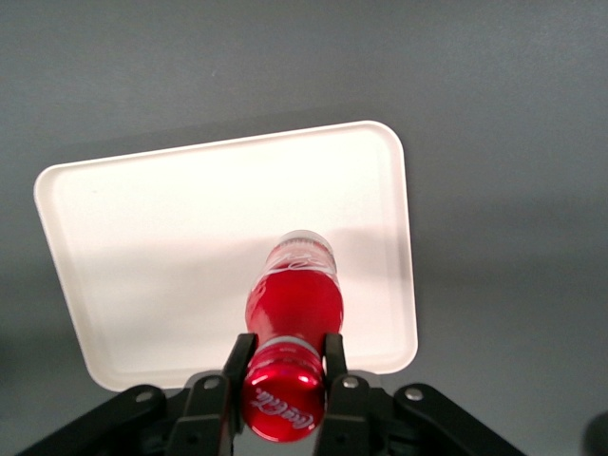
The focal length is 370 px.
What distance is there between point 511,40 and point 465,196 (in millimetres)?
145

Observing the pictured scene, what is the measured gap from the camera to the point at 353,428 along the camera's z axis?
0.082 metres

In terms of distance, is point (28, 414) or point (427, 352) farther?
point (28, 414)

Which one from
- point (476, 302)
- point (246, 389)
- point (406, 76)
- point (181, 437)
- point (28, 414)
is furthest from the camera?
point (28, 414)

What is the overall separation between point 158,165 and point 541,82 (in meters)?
0.378

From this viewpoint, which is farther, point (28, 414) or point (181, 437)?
point (28, 414)

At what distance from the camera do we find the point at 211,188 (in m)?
0.377

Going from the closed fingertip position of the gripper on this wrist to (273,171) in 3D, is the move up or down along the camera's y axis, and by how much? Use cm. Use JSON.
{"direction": "up", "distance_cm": 11.1}

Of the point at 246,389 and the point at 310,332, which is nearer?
the point at 246,389

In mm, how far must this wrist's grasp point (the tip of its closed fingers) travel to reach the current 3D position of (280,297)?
26

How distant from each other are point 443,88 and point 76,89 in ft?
1.182

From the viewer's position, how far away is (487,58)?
0.333m

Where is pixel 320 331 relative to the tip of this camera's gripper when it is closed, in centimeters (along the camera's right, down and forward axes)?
(1.5, -1.0, 0.1)

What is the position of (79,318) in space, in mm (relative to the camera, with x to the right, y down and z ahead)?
(-265, 105, 420)

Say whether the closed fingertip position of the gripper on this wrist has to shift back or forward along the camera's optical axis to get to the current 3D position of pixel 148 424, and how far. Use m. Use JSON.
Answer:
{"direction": "back", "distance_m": 0.055}

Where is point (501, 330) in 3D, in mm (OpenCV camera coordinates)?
(207, 110, 391)

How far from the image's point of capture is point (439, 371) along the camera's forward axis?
408 millimetres

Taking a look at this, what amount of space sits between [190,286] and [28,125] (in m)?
0.236

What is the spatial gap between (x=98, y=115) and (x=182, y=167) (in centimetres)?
10.0

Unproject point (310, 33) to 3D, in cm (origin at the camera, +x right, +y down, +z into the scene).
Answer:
(0.2, -18.1, 33.8)

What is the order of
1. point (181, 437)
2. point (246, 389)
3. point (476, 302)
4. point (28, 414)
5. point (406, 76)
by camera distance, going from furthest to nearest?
point (28, 414) → point (476, 302) → point (406, 76) → point (246, 389) → point (181, 437)

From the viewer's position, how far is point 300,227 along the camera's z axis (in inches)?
14.87

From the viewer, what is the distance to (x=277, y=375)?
11.9 cm

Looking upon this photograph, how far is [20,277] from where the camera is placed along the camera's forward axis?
16.41 inches

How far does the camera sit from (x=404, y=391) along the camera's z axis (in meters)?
0.102

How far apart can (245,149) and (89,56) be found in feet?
0.583

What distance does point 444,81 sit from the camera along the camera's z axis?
34.0 cm
